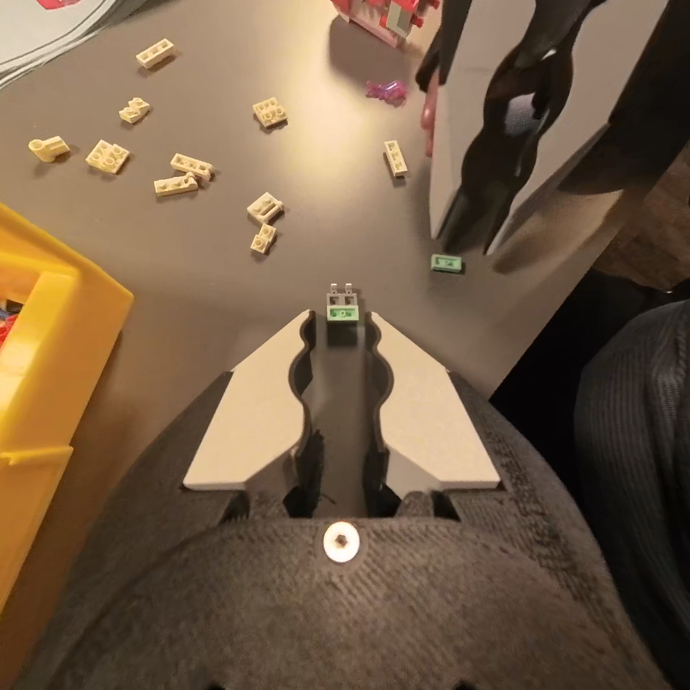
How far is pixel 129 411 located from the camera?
0.445ft

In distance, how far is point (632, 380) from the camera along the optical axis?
0.674 feet

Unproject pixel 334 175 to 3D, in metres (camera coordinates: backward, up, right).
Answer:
(-0.179, 0.105, -0.006)

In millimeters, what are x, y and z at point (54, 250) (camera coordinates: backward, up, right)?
(-90, 29, -90)

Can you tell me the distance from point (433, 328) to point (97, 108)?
0.244m

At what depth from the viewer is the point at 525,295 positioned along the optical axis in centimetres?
16.7

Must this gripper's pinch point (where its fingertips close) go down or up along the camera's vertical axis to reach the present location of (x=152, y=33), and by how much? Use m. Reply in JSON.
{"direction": "up", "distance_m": 0.197}

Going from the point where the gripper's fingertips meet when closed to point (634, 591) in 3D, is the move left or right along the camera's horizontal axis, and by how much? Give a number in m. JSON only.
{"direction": "right", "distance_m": 0.175}

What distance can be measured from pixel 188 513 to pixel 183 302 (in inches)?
4.78

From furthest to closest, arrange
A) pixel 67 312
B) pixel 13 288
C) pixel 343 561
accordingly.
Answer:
pixel 13 288
pixel 67 312
pixel 343 561

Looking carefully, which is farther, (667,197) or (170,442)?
(667,197)

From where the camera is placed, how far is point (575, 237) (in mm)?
180

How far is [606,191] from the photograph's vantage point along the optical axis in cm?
19.1

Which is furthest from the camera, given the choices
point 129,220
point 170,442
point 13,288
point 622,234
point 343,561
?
point 622,234

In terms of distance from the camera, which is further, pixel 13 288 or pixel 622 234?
pixel 622 234

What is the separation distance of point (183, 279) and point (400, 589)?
163mm

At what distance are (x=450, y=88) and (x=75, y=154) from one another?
20.8 centimetres

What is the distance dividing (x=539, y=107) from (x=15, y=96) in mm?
324

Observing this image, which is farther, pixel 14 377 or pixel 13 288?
pixel 13 288

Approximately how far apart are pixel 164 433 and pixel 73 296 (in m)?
0.063

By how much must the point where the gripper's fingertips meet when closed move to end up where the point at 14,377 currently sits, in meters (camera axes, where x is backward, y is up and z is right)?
(0.064, -0.025, -0.100)

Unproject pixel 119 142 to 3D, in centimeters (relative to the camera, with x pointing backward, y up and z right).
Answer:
(-17.3, 12.1, -13.5)

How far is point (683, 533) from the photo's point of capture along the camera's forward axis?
0.511 feet

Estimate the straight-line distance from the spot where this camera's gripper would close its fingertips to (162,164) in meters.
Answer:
0.143

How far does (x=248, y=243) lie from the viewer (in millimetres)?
163

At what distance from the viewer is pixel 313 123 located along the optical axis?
188mm

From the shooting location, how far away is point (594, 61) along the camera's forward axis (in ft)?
0.376
